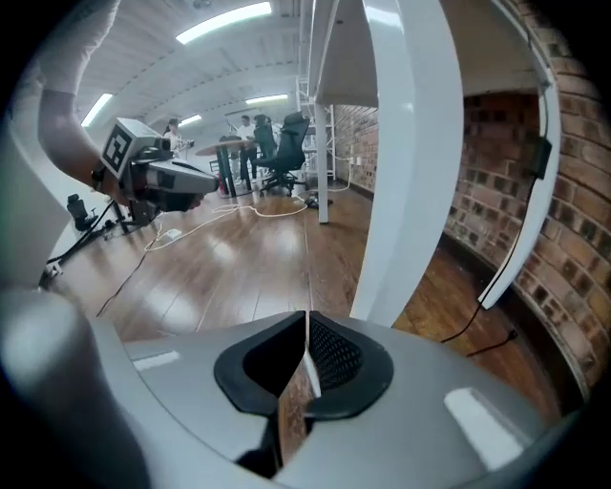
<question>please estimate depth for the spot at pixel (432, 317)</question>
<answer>It's about 299 millimeters away.</answer>
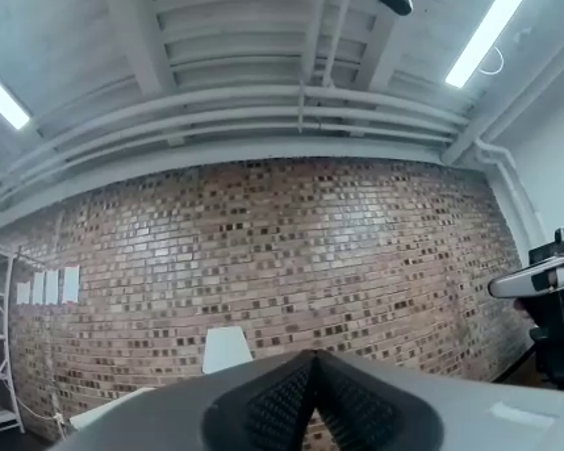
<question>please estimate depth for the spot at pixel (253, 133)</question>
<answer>It's about 1822 millimeters away.</answer>
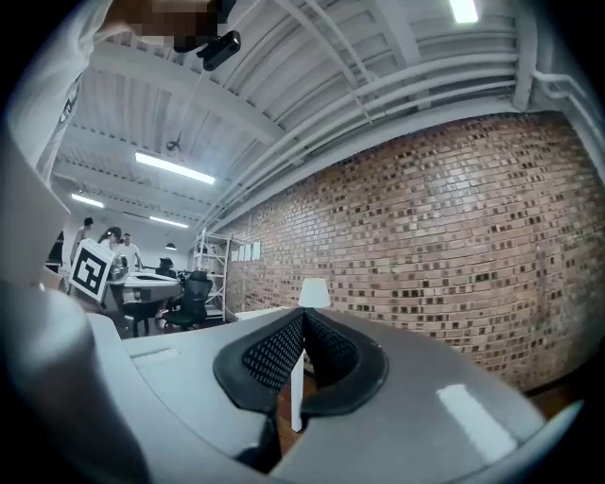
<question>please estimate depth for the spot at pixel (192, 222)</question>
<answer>It's about 4616 millimeters away.</answer>
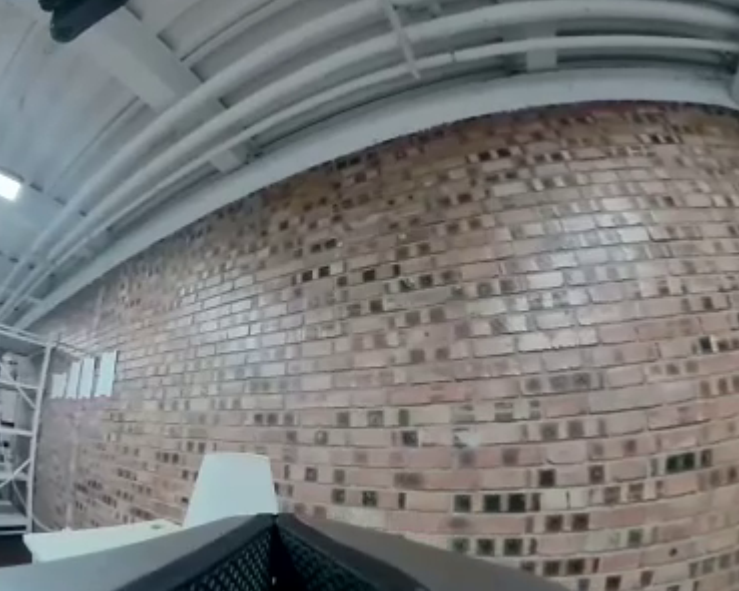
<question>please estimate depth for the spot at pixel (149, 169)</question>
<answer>It's about 1325 millimeters away.</answer>
